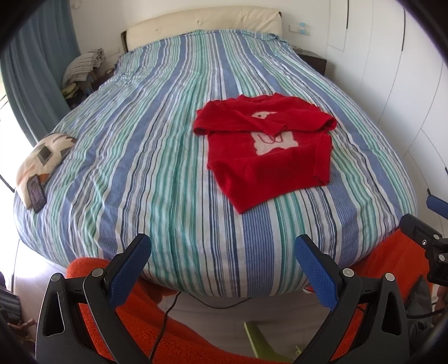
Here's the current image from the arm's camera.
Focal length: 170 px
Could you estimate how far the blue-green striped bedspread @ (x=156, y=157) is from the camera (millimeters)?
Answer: Roughly 398mm
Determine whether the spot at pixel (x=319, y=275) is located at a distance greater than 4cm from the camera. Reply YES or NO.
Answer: YES
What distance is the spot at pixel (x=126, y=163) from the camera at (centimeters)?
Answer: Roughly 39.7cm
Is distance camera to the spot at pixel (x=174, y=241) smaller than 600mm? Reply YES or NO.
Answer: YES
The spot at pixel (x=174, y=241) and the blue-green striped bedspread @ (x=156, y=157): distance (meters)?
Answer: Roughly 0.219m
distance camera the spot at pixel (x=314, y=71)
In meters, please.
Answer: Roughly 0.742m
